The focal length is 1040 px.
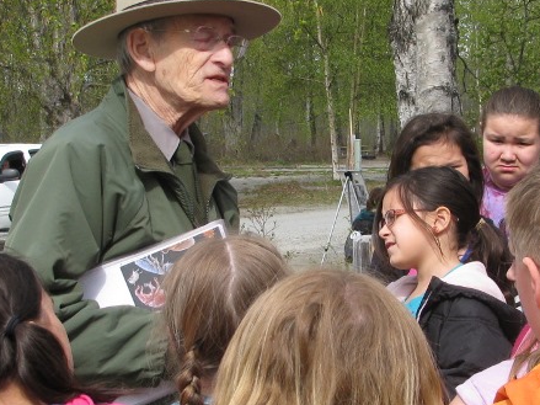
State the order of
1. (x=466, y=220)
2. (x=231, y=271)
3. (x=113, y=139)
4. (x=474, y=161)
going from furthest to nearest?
1. (x=474, y=161)
2. (x=466, y=220)
3. (x=113, y=139)
4. (x=231, y=271)

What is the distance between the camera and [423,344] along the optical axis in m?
1.62

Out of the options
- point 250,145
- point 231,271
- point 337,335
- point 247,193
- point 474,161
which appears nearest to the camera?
point 337,335

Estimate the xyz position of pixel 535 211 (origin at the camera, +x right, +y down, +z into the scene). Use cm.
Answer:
(52, 2, 203)

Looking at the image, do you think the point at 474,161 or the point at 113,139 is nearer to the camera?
the point at 113,139

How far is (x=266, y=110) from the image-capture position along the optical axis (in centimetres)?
5057

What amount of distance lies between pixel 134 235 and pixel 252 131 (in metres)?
50.9

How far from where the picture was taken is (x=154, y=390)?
253cm

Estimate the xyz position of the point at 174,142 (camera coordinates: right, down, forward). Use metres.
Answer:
(-0.25, -0.16, 2.76)

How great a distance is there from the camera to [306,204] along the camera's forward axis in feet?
90.7

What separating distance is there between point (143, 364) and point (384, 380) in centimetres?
98

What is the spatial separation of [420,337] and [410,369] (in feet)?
0.25

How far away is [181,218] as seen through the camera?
9.04 ft

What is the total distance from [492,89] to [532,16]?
85 cm

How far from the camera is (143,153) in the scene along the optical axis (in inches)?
104

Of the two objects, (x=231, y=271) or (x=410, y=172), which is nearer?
(x=231, y=271)

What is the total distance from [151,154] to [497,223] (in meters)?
1.81

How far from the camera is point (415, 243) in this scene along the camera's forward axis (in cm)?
310

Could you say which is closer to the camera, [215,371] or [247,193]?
[215,371]

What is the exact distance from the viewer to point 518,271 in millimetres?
2071

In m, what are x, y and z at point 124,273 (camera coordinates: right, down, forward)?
(-0.35, 0.17, 2.53)

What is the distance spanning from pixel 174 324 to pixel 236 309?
5.6 inches

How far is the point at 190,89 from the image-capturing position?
2.74 metres
